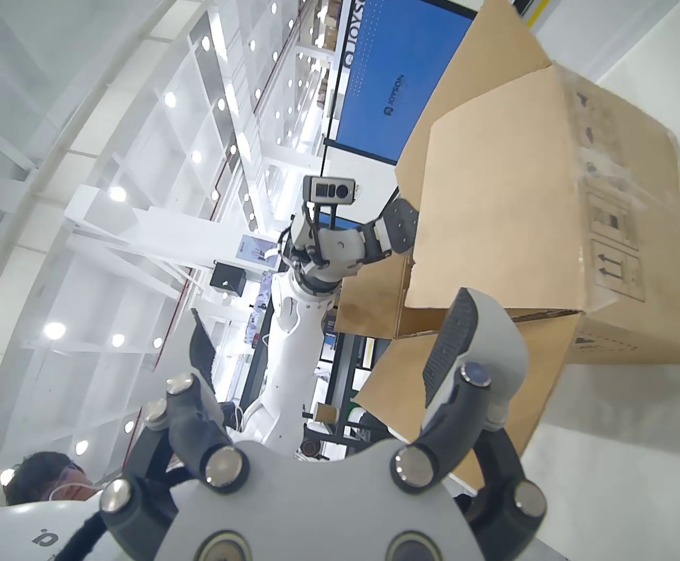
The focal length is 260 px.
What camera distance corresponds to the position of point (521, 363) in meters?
0.074

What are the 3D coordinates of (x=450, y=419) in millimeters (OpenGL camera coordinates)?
(30, -36, -66)

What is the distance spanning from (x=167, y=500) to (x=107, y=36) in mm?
4640

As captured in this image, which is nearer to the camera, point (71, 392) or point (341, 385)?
point (341, 385)

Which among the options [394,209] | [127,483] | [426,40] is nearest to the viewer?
[127,483]

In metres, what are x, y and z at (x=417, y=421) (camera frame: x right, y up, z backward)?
(0.074, -0.125, -0.226)

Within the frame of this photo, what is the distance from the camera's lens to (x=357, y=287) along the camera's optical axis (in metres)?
0.504

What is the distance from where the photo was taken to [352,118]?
7.418 feet

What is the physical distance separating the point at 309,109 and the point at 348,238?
23.649 ft

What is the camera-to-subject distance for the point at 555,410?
29.7 centimetres

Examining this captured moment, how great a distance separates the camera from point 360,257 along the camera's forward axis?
295 millimetres

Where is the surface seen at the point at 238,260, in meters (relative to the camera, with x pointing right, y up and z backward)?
(-1.417, 0.293, -3.771)

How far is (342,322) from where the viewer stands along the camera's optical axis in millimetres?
496

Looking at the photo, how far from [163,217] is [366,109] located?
128.49 inches

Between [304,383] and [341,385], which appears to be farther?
[341,385]

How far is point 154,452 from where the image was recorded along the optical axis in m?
0.070

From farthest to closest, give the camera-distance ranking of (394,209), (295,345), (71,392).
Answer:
(71,392) → (295,345) → (394,209)

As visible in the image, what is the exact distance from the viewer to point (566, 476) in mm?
262

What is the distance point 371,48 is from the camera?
1727 millimetres

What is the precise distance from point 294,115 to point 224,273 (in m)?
4.625

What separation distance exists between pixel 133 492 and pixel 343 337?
3.859 feet

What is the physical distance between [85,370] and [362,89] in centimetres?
501.4

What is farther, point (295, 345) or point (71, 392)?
point (71, 392)
